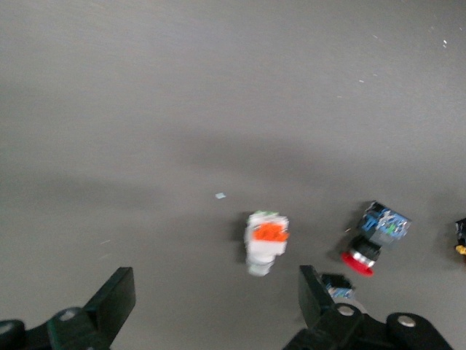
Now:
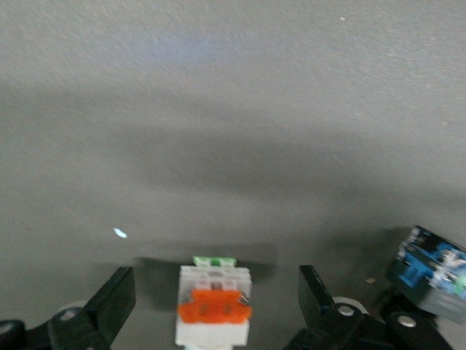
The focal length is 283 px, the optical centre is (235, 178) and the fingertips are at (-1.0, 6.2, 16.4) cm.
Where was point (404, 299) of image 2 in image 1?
[363, 238]
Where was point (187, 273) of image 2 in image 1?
[255, 217]
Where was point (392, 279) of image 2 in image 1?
[359, 228]
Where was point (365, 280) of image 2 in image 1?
[346, 230]
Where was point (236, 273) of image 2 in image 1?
[280, 218]
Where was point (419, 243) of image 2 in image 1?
[373, 208]
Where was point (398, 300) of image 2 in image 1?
[361, 239]
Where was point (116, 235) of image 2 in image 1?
[218, 197]
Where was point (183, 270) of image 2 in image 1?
[252, 215]
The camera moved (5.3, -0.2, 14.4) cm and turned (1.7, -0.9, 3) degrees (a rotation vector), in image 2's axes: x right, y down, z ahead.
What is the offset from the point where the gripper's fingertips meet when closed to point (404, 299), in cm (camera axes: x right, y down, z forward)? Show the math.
Match in image 1: (363, 238)
Lens distortion: small
Without the rotation = (363, 238) rotated by (-1.7, 0.9, -3) degrees = (372, 240)
Disparity in y = 240 − 299 = -59 px
Pixels from centre = 240 − 178 = 62 px
Depth = (focal length × move down − pixels from centre × move ahead) ÷ disparity = (283 × (-0.2) − 62 × 14.4) ÷ (-59) = (-56.6 − 892.8) ÷ (-59) = -949.4 ÷ (-59) = 16.1 cm
Right of the camera = (x − centre x) × depth ÷ focal length = (404 − 235) × 16.1 ÷ 283 = 9.6 cm
Down from the camera = (y − centre y) × depth ÷ focal length = (299 − 178) × 16.1 ÷ 283 = 6.9 cm
Offset = (right, down, depth) − fingertips = (9.6, 6.9, 16.1) − (-1.0, 6.2, 16.4) = (10.6, 0.7, -0.3) cm
Is that point where the fingertips would close? no
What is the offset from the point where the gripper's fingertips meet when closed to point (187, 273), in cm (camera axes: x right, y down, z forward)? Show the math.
Match in image 1: (255, 217)
Lens distortion: small
Without the rotation = (255, 217) rotated by (-1.7, 0.9, -3) degrees = (262, 224)
Disparity in x = 262 − 187 = 75 px
Pixels from centre = 262 − 235 = 27 px
Depth = (focal length × move right − pixels from centre × move ahead) ÷ disparity = (283 × 5.3 − 27 × 14.4) ÷ 75 = (1499.9 − 388.8) ÷ 75 = 1111.1 ÷ 75 = 14.8 cm
Right of the camera = (x − centre x) × depth ÷ focal length = (187 − 235) × 14.8 ÷ 283 = -2.5 cm
Down from the camera = (y − centre y) × depth ÷ focal length = (273 − 178) × 14.8 ÷ 283 = 5.0 cm
Offset = (right, down, depth) − fingertips = (-2.5, 5.0, 14.8) − (-1.0, 6.2, 16.4) = (-1.5, -1.2, -1.6) cm
Is that point where the fingertips would close? maybe
